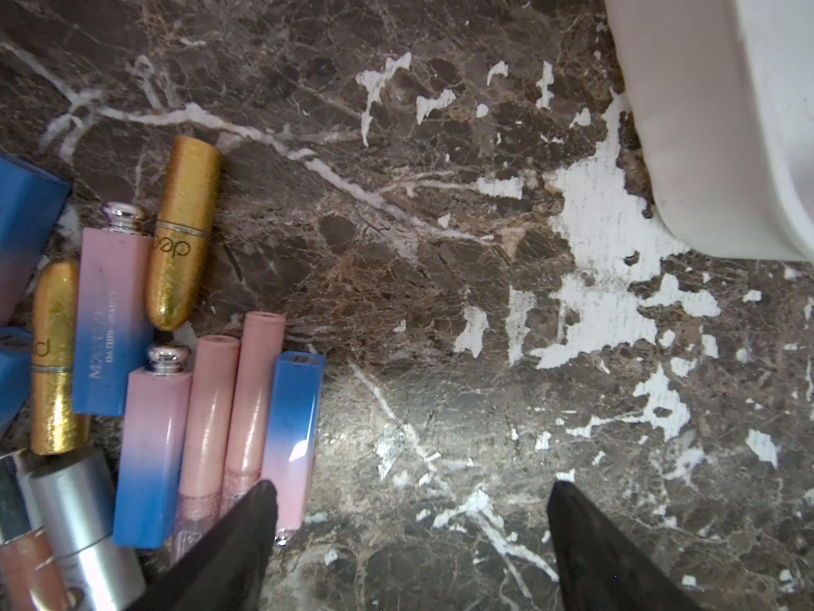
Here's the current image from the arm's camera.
Question: My fingers vs the gold lipstick seen at (x=184, y=221): how far apart, left to right?
Answer: Left by 4 inches.

Question: How far ahead along the tool axis is the gold lipstick seen at (x=184, y=221) from the TCP?
Answer: 3 inches.

Question: Identify whether the marble is left or right of the gripper in the image.
Answer: Right.

Question: Estimate how much forward motion is left before the fingertips draw even with the marble.
Answer: 4 inches.

